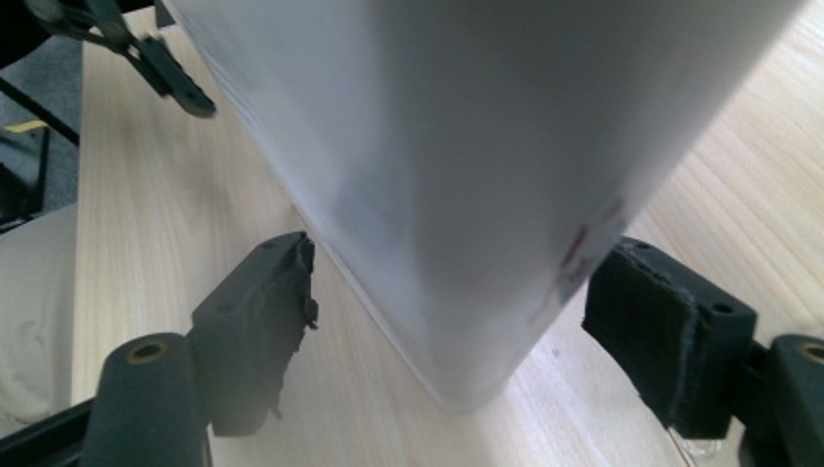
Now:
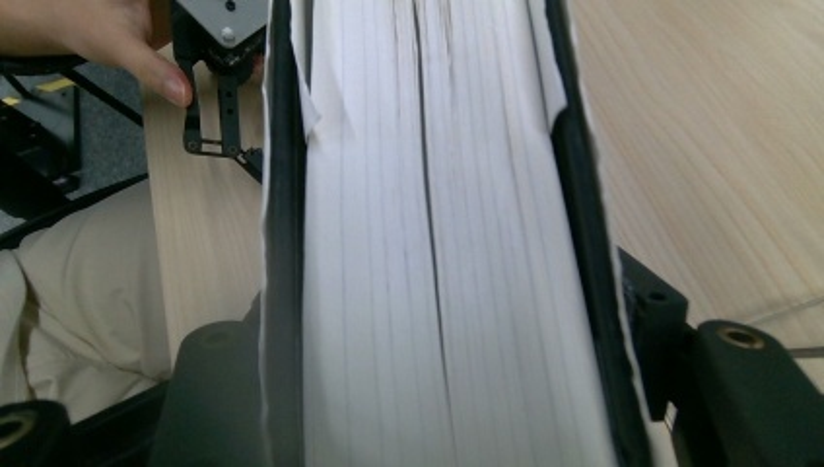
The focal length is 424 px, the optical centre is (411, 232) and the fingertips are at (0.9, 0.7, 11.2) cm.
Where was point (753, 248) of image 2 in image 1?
[771, 262]
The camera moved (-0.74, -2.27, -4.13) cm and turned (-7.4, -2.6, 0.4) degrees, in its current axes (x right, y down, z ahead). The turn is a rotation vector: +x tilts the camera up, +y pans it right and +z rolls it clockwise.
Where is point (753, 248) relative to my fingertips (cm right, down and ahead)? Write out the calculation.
Match in image 1: (771, 262)
Lens distortion: small
With the camera's turn undone = (771, 262) rotated by (7.4, 2.6, -0.4) degrees = (805, 205)
Shift in x = 805 - 753 = 52 px
Pixels from centre = 805 - 411 = 394 px
Depth = (focal length * move right - pixels from centre * move ahead) / shift = (424 * (-0.74) - 394 * (-4.13)) / 52 = (-313.76 - (-1627.22)) / 52 = 1313.46 / 52 = 25.3 cm
Right of the camera ~ 20.6 cm
Down from the camera ~ 0.9 cm
Offset = (right, down, depth) - fingertips = (20.6, 0.9, 25.3) - (0.9, 0.7, 11.2) = (19.7, 0.2, 14.1) cm
Between the fingers? no
